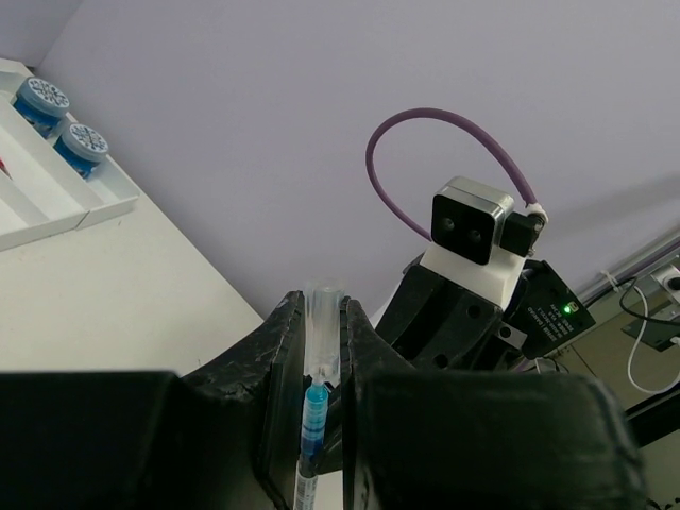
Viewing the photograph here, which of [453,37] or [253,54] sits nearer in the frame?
[453,37]

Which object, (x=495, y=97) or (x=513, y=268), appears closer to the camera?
(x=513, y=268)

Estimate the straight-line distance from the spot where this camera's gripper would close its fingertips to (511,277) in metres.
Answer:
0.146

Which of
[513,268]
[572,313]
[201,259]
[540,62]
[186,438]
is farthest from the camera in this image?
[201,259]

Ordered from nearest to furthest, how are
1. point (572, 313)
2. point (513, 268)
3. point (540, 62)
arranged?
point (513, 268) < point (572, 313) < point (540, 62)

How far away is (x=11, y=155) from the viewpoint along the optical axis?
581 mm

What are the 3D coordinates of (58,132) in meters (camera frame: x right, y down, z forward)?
(-0.453, -0.204, 0.665)

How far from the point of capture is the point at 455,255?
0.260m

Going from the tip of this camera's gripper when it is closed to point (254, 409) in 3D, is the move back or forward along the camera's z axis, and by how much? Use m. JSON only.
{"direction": "back", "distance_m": 0.089}

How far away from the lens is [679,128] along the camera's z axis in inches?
25.79

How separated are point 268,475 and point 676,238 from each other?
84.3 centimetres

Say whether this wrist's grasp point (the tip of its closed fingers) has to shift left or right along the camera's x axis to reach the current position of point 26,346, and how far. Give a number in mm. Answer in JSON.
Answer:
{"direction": "left", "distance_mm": 324}

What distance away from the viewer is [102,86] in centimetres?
78.7

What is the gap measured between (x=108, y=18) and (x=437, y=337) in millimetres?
854

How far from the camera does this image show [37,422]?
0.031 metres

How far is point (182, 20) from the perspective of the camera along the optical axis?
733mm

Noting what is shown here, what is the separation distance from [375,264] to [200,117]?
1.410 feet

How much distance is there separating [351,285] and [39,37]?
0.726m

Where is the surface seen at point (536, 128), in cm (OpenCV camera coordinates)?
(32.7, -21.8, 69.0)

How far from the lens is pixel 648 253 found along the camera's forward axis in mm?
700

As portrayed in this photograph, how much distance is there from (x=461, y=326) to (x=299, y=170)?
1.981 feet

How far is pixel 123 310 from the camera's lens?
0.567m

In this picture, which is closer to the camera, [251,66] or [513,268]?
[513,268]

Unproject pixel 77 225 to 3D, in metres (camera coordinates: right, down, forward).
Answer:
(-0.374, -0.047, 0.587)

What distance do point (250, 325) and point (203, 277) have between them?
123mm

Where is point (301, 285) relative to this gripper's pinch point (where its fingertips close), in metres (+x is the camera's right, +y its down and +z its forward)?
(-0.072, 0.036, 0.691)

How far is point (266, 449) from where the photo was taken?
70mm
